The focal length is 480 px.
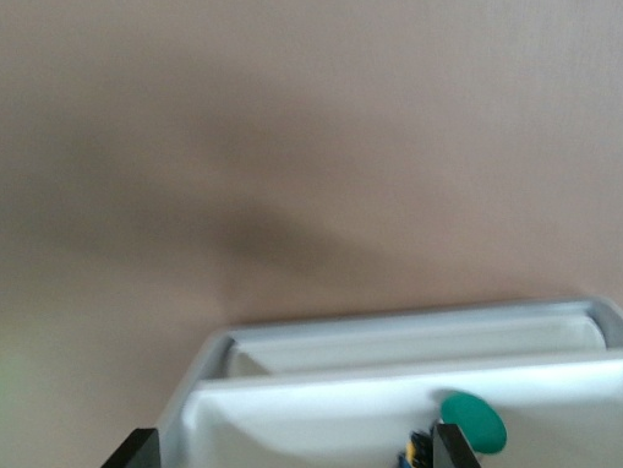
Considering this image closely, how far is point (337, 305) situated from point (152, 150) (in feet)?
0.553

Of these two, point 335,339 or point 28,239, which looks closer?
point 335,339

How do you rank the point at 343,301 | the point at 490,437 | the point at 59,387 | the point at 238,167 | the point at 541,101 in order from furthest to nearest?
the point at 59,387, the point at 343,301, the point at 238,167, the point at 541,101, the point at 490,437

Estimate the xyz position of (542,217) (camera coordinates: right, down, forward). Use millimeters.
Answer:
(150, -11, 302)

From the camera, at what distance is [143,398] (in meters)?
0.412

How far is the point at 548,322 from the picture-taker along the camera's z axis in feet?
0.988

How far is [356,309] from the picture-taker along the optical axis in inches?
13.69

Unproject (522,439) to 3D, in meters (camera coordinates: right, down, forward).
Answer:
(0.120, 0.117, 0.258)

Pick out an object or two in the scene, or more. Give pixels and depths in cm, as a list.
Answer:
- flat white plastic drawer (422,419): 26.5 cm

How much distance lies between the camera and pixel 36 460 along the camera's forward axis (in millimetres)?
462

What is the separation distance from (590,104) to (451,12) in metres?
0.098

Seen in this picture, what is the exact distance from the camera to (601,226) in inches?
11.73

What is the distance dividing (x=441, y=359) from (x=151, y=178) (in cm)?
23.5

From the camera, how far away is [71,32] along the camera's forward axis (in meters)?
0.305

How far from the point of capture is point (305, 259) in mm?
339

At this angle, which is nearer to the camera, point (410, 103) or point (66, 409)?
point (410, 103)

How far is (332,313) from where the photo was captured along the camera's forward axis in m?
0.352

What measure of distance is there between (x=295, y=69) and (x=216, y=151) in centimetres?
7.5
